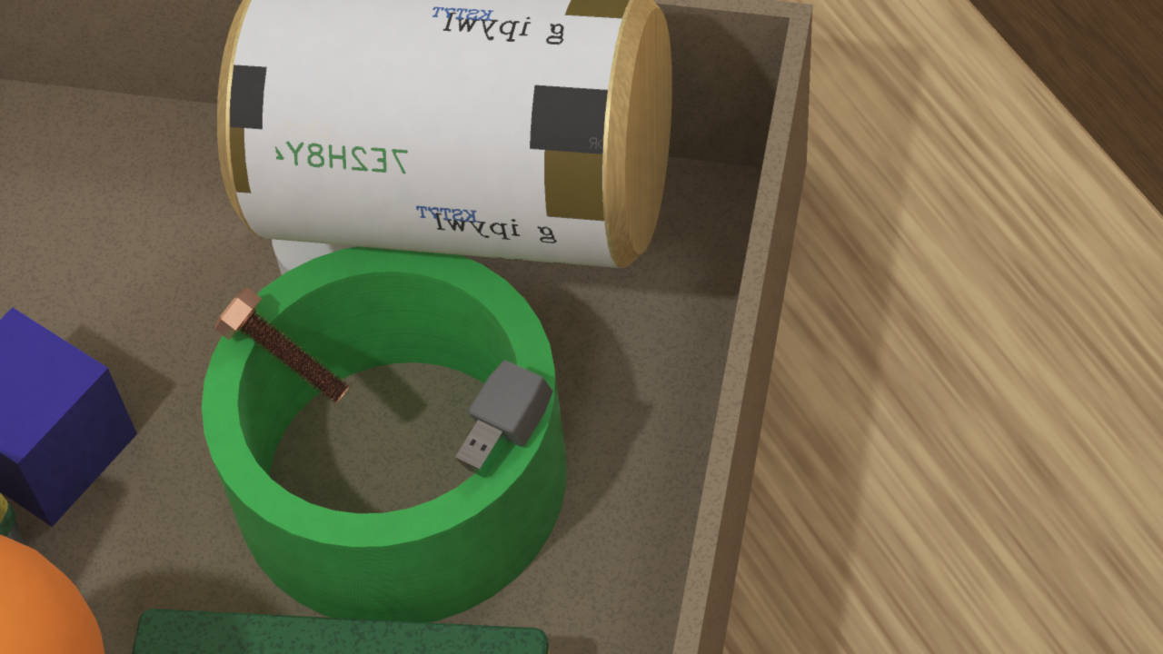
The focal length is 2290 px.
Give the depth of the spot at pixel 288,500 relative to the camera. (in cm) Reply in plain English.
The spot at pixel 288,500 is at a depth of 59.6 centimetres.
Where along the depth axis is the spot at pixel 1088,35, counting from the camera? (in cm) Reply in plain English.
The depth of the spot at pixel 1088,35 is 141.1 centimetres.
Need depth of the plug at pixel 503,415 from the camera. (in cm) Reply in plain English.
The camera depth at the plug at pixel 503,415 is 59.2 centimetres.
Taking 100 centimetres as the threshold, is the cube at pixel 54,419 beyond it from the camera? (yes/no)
no
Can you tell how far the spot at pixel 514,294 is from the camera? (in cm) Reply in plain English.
The range from the camera to the spot at pixel 514,294 is 62.7 centimetres.
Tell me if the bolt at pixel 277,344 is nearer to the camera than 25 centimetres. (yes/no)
no
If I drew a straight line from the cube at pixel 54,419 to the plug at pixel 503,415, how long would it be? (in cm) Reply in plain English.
The cube at pixel 54,419 and the plug at pixel 503,415 are 13.0 centimetres apart.
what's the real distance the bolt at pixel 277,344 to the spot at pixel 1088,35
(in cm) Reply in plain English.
The estimated distance from the spot at pixel 1088,35 to the bolt at pixel 277,344 is 90.5 centimetres.
